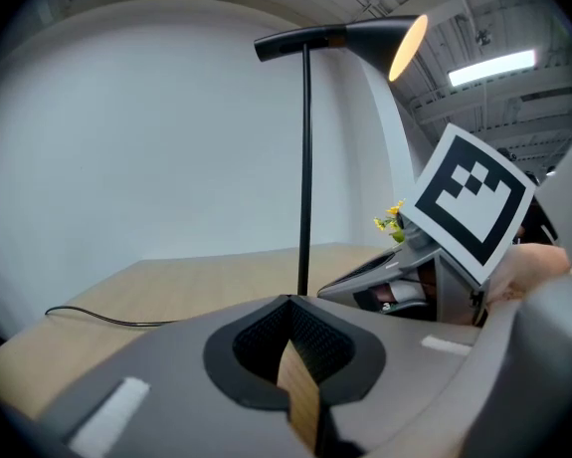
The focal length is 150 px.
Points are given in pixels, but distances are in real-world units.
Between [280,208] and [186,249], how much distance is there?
44.2cm

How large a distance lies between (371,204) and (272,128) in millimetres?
801

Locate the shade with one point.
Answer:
(407, 44)

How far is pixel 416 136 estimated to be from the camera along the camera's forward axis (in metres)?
1.932

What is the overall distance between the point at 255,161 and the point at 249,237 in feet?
1.139

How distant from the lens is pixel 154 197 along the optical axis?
47.2cm

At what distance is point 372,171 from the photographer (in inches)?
36.47

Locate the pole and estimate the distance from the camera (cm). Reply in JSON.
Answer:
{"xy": [305, 165], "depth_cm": 15.6}

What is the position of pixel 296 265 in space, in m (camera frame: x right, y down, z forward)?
(0.031, 0.106, 0.428)

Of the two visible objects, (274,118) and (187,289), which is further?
(274,118)

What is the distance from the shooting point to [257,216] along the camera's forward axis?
0.656 meters

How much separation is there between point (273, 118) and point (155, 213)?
0.714m

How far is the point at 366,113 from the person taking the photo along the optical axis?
894 mm

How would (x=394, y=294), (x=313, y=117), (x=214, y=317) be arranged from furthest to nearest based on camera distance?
(x=313, y=117)
(x=394, y=294)
(x=214, y=317)

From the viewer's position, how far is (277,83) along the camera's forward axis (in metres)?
0.682

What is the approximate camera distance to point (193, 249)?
540mm

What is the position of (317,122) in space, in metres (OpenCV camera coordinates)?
(0.205, -0.681, 0.826)

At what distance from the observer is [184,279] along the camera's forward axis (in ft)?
1.003

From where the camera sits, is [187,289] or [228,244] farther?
[228,244]
